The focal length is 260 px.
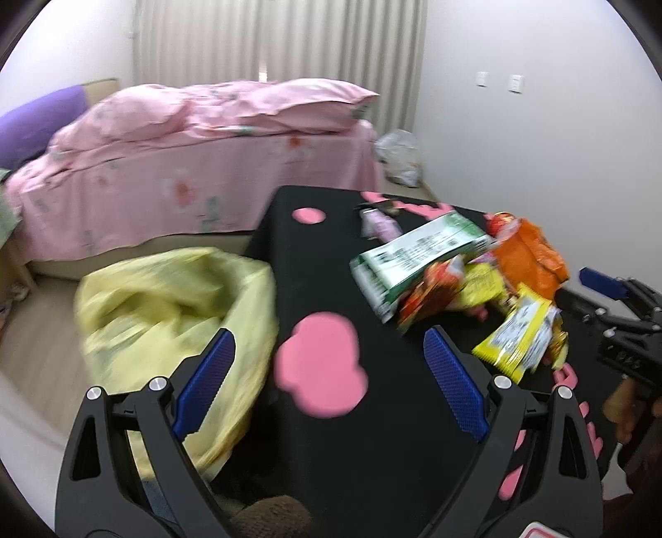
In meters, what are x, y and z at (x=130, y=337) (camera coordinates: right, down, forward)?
(-0.198, 0.073, 0.190)

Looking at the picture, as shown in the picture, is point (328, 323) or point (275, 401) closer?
point (275, 401)

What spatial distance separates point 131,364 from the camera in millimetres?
149

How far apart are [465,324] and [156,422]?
269 mm

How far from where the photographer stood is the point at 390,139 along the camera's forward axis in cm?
181.6

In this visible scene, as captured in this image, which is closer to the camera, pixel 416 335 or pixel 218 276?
pixel 416 335

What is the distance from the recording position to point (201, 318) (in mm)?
280

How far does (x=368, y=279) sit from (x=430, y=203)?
33.2 centimetres

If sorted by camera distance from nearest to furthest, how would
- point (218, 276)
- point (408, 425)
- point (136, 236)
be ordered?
point (408, 425)
point (218, 276)
point (136, 236)

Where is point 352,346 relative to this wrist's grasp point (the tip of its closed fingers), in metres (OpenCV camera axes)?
(0.021, 0.032, 0.072)

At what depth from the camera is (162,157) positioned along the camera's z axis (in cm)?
50.7

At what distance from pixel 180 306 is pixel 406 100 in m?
2.439

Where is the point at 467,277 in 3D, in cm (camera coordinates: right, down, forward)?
(14.9, 1.4, 24.3)

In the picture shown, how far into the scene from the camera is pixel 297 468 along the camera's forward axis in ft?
0.397

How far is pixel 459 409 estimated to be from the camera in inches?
2.81

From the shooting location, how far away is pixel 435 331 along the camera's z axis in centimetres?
10.3

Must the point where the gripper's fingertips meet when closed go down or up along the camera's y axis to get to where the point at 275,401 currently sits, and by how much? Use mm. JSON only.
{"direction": "down", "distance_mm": 65}

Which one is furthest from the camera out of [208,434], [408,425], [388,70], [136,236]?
[388,70]

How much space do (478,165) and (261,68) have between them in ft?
6.286

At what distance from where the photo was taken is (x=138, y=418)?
1.87 inches

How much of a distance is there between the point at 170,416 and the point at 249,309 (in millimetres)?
168

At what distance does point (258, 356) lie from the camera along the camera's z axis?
0.187 metres

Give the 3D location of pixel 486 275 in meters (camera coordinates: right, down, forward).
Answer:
(0.171, 0.012, 0.236)

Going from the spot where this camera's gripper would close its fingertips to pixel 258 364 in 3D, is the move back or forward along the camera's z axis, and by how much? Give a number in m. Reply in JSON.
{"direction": "forward", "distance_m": 0.051}

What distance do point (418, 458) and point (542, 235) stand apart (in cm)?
38.1

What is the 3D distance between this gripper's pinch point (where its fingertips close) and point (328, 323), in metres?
0.089

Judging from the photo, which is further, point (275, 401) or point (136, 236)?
point (136, 236)
